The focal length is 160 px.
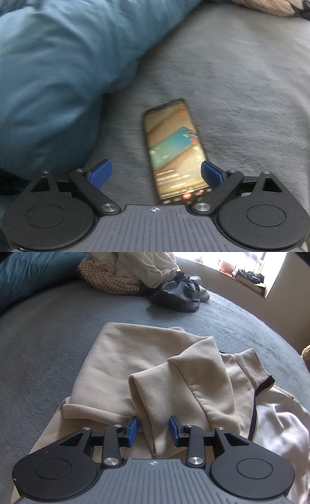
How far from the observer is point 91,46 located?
17.0 centimetres

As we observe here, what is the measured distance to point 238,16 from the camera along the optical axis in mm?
319

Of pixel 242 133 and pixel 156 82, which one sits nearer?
pixel 242 133

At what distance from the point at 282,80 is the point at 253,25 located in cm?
20.4

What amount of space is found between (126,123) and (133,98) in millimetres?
51

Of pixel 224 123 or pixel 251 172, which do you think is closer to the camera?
pixel 251 172

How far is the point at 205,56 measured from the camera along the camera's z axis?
274 millimetres

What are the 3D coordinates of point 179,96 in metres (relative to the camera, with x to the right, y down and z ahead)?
(0.040, -0.048, 0.246)

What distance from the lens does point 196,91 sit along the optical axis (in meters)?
0.240

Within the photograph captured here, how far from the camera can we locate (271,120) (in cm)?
17.5

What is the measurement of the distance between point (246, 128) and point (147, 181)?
150 mm

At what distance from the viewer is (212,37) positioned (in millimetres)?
298

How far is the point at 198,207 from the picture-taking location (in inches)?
2.42

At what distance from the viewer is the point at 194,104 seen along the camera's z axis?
0.755 feet

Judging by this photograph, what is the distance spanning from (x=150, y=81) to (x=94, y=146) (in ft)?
0.512

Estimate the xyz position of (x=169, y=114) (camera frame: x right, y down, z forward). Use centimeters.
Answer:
(2.2, -1.6, 22.6)

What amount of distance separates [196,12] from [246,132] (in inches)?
16.53

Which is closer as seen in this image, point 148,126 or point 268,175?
point 268,175

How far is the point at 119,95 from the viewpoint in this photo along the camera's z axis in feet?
0.974

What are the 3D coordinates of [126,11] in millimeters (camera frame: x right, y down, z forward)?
(-44, -177, 192)

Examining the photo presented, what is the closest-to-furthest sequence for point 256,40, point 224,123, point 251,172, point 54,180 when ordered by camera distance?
1. point 54,180
2. point 251,172
3. point 224,123
4. point 256,40

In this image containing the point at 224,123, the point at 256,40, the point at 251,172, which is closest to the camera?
the point at 251,172

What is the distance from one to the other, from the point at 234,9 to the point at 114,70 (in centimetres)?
44.2
